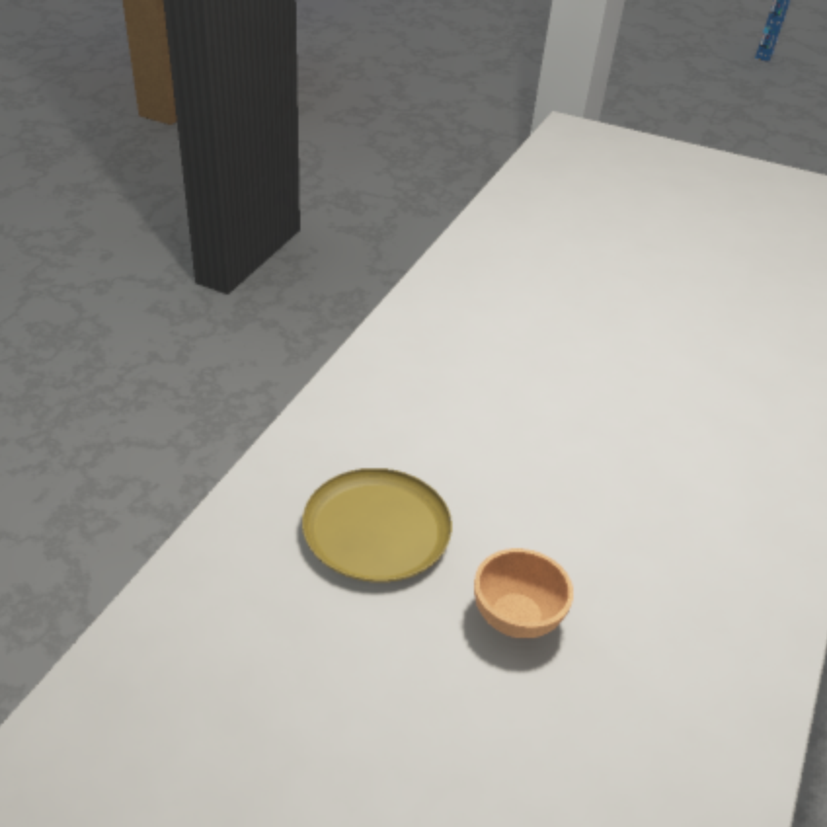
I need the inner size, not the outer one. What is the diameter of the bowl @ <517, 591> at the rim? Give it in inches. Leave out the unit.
3.1

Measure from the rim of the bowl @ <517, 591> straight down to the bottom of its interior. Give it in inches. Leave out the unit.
1.6

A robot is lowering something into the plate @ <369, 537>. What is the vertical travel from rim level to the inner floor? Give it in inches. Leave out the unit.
0.5

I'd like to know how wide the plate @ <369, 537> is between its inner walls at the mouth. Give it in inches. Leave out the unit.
5.7

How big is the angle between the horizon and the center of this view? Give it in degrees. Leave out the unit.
41

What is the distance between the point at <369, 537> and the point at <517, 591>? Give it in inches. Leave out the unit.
6.0

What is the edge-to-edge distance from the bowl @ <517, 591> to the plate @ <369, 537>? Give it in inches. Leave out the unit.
1.9

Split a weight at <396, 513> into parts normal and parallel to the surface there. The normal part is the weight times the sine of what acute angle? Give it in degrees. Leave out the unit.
90

